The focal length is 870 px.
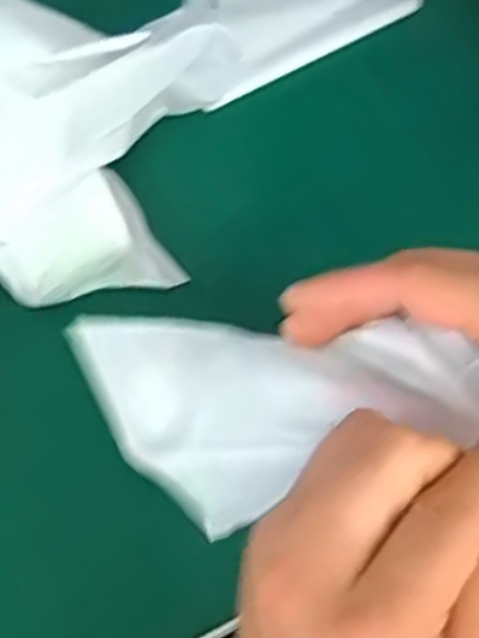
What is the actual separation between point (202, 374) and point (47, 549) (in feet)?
0.802

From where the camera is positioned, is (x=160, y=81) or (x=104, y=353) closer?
(x=104, y=353)

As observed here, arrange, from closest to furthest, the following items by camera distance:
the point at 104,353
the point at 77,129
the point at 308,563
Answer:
the point at 308,563
the point at 104,353
the point at 77,129

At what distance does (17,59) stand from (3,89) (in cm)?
2.3

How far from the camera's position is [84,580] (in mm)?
556

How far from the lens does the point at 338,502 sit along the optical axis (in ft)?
0.826

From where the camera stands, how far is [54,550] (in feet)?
1.813

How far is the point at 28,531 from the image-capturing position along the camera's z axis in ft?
1.806

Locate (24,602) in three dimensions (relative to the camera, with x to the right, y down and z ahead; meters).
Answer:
(-0.133, 0.176, 0.547)

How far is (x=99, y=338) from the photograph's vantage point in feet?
1.325

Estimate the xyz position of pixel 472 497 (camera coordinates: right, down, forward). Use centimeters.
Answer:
(6.6, 5.1, 24.7)

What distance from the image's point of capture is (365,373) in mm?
324

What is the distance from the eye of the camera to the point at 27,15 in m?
0.478

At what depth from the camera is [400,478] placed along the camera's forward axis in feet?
0.832

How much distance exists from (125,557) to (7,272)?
206 millimetres

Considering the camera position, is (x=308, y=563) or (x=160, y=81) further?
(x=160, y=81)

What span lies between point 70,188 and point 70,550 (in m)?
0.234

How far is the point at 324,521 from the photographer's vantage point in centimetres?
25.1

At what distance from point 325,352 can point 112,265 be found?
0.185 meters

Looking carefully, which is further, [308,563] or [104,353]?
[104,353]

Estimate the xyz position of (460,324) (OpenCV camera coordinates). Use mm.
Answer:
(76, 2, 297)

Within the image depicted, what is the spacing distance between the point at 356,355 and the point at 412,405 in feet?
0.112

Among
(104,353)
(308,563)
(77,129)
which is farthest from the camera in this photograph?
(77,129)
